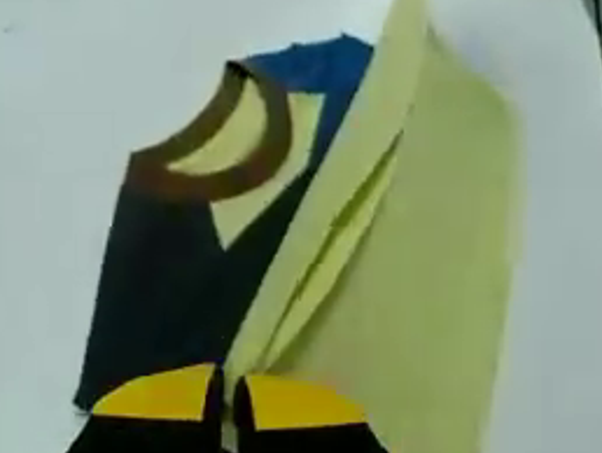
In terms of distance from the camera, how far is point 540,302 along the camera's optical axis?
31.4 cm

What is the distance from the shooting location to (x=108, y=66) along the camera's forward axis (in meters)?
0.309

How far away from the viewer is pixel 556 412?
0.266 meters

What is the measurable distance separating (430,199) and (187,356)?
0.189 meters

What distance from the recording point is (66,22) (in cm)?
32.2

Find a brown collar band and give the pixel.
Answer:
[229,134]

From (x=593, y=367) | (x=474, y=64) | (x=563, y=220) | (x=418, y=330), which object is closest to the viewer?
(x=418, y=330)

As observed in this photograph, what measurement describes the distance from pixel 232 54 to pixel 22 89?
16.0 centimetres

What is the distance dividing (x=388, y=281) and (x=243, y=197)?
0.094m

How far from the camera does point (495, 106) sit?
439 millimetres

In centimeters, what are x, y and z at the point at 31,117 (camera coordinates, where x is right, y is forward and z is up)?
(-16.3, 26.3, 6.3)

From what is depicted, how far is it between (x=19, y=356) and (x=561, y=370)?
311 mm

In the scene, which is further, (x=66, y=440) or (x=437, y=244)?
(x=437, y=244)

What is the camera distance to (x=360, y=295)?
0.260m

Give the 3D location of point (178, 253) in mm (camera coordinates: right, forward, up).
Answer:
(-61, 244, -14)

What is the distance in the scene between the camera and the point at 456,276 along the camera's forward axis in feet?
0.964

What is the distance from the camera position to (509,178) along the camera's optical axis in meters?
0.378

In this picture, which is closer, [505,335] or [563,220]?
[505,335]
